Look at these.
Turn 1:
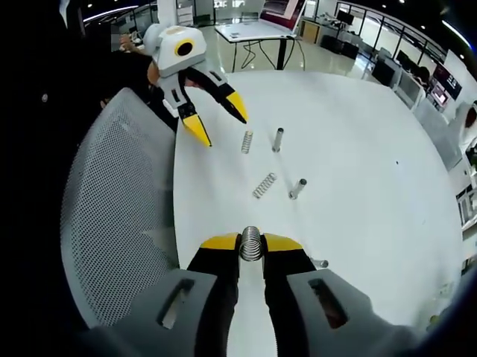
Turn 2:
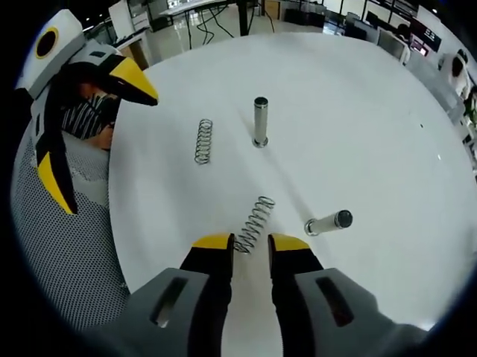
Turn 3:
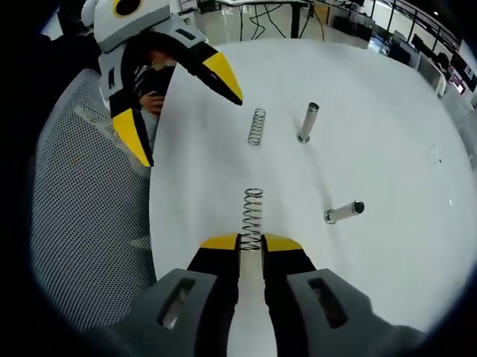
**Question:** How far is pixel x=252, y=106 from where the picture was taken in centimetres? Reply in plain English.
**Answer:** Seen from the camera, pixel x=252, y=106 lies at a depth of 23.8 cm.

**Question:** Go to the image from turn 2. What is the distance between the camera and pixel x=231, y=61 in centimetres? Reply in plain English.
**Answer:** From where the picture was taken, pixel x=231, y=61 is about 28.9 cm away.

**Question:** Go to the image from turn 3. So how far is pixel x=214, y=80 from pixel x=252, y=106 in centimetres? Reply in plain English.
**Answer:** The direct distance between pixel x=214, y=80 and pixel x=252, y=106 works out to 12.8 cm.

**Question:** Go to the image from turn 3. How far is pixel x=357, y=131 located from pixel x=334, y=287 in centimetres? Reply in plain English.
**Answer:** Measured in 3D, the distance from pixel x=357, y=131 to pixel x=334, y=287 is 24.8 cm.

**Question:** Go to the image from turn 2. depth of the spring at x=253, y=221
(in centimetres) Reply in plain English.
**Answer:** From where the picture was taken, the spring at x=253, y=221 is about 13.4 cm away.

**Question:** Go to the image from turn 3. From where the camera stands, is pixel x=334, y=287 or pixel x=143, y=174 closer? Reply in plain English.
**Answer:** Of pixel x=334, y=287 and pixel x=143, y=174, nearest the camera position is pixel x=334, y=287.

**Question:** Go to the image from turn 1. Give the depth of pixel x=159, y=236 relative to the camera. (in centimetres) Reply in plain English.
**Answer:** The estimated depth of pixel x=159, y=236 from the camera is 23.6 cm.

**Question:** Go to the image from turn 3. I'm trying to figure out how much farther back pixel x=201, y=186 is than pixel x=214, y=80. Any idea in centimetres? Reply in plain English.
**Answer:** Relative to pixel x=214, y=80, pixel x=201, y=186 is further back by 6.5 cm.

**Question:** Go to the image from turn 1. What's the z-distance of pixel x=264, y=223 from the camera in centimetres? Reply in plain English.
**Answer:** The distance between the camera and pixel x=264, y=223 comes out to 25.3 cm.

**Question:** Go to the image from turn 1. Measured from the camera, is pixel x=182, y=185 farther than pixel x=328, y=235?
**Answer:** Yes

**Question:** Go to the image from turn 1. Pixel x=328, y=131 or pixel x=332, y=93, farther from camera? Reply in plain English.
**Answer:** Of pixel x=328, y=131 and pixel x=332, y=93, the one with the larger depth is pixel x=332, y=93.

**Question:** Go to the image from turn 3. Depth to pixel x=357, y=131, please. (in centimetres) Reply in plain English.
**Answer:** Pixel x=357, y=131 has a depth from the camera of 20.6 cm.

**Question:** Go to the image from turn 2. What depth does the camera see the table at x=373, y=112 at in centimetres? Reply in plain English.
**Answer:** The estimated depth of the table at x=373, y=112 from the camera is 20.4 cm.

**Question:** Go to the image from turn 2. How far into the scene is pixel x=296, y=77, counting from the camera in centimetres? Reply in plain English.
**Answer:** Pixel x=296, y=77 has a depth from the camera of 24.8 cm.

